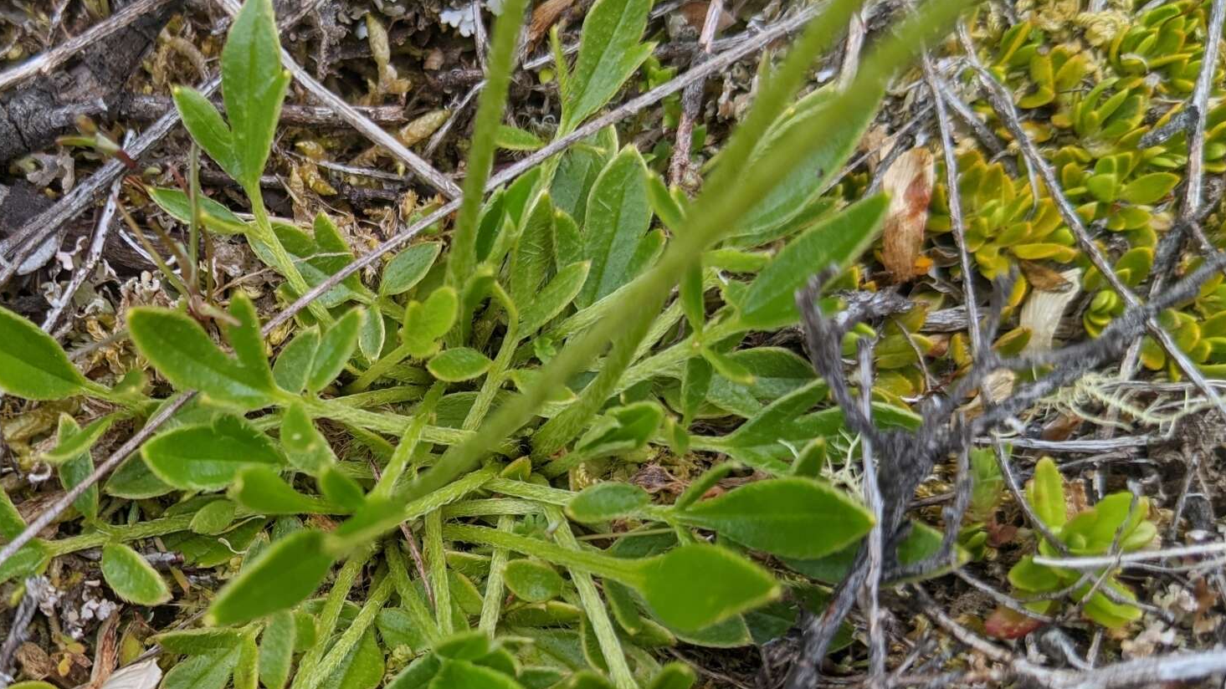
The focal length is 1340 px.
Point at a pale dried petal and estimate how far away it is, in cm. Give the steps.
Location: (906, 210)
Edge pixels: (898, 280), (918, 146)
Apparent span = sqrt((918 - 898)^2 + (280 - 146)^2) = 135 px
Actual span ≈ 1.3 cm
Distance = focal length * actual span / apparent span = 1340 * 1.3 / 135 = 12.9 cm
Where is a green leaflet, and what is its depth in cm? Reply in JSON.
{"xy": [253, 84], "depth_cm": 11.6}
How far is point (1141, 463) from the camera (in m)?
0.121
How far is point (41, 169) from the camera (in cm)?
13.6
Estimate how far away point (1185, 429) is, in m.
0.119
